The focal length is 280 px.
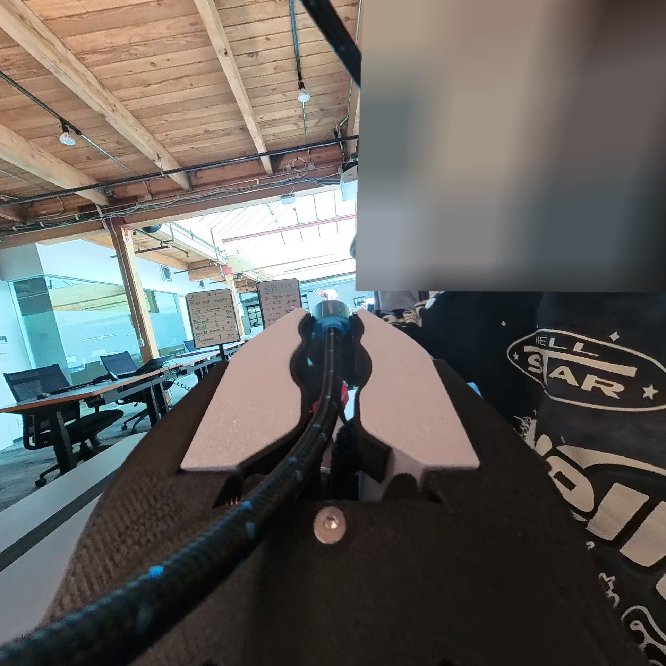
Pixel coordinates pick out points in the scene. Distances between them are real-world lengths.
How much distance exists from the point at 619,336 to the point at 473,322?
0.148 metres

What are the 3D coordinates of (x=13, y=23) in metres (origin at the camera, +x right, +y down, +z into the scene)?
(-2.066, -2.001, 1.804)

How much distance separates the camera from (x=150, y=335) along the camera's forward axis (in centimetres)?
442.2

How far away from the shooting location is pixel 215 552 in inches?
1.81

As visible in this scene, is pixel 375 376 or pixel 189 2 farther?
pixel 189 2

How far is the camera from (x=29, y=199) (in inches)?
130.99

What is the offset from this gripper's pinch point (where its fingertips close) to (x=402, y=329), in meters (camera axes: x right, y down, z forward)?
(0.112, 0.004, 0.301)

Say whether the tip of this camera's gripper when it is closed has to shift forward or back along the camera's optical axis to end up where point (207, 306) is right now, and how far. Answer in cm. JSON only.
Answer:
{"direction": "forward", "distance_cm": 148.4}

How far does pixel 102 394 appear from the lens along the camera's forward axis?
211.4 centimetres

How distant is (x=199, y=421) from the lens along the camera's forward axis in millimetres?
73

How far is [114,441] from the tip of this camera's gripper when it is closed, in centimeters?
415.2

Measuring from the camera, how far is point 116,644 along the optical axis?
0.123ft

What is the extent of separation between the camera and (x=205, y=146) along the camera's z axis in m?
3.689

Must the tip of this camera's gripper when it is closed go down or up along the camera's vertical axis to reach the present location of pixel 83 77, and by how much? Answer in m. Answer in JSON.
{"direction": "up", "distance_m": 2.142}

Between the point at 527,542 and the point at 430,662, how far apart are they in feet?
0.088

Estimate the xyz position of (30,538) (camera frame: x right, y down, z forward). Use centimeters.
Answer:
(-44.2, 30.0, 40.8)

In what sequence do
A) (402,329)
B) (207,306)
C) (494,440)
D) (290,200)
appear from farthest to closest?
(290,200), (207,306), (402,329), (494,440)

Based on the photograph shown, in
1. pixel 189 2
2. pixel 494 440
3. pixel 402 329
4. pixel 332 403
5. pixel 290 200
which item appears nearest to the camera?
pixel 494 440

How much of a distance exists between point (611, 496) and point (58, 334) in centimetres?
624.2

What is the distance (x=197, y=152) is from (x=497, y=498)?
4.837m

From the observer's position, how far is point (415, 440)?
6.8cm

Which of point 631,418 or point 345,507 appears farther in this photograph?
point 631,418

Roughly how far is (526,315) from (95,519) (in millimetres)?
349

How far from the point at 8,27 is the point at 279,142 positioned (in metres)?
2.543

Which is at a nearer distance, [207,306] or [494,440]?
[494,440]

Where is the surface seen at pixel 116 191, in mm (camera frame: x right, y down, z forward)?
(-3251, -2118, 4186)

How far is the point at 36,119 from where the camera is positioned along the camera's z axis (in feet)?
9.266
